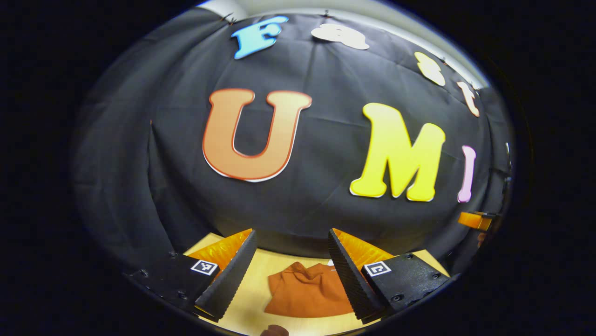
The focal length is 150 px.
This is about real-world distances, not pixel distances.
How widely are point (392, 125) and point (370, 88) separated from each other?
0.108 metres

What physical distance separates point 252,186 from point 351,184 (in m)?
0.201

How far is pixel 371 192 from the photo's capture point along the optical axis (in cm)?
27.7

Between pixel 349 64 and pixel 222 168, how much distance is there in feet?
1.321

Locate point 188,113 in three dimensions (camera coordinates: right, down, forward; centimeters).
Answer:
(-27.8, -16.8, 27.8)

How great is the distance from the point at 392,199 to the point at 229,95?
456 millimetres

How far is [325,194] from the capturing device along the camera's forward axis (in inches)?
11.37

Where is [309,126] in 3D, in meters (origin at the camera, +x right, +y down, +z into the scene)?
(0.023, -0.100, 0.276)

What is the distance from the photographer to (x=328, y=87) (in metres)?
0.261

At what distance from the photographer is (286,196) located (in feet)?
0.970

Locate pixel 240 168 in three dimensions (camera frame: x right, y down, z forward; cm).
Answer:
(-11.8, -0.7, 29.2)

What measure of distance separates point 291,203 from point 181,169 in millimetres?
294

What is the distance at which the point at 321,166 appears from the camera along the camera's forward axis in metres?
0.283

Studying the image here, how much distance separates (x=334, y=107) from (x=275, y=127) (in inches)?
5.02

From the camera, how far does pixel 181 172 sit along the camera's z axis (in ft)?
0.971

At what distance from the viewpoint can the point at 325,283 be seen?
0.987 feet

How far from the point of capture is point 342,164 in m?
0.279

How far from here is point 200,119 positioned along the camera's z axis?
0.922 ft
